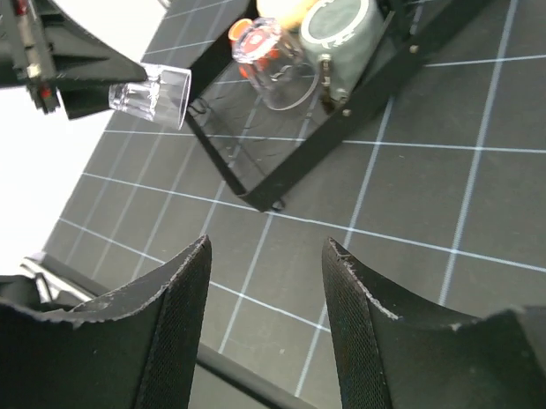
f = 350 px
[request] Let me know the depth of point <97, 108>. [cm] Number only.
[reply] 35.3
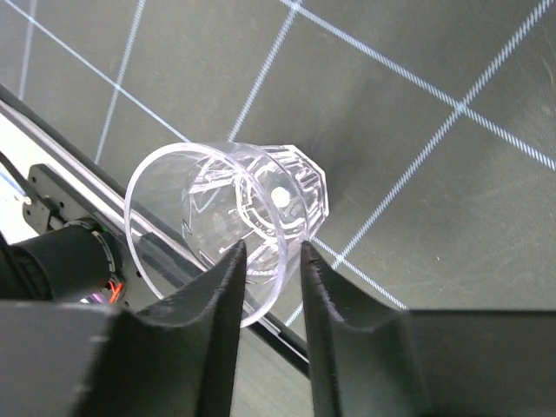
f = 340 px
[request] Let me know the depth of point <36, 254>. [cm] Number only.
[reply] 24.1
